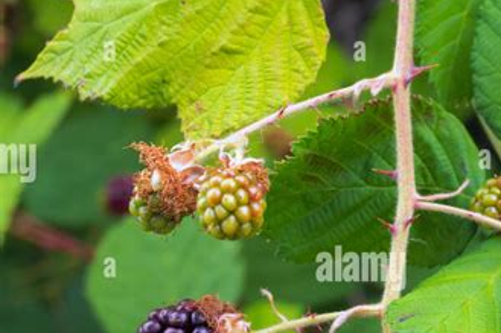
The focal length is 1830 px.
* **the young leaf at <177, 17> z-depth:** 16.3 inches
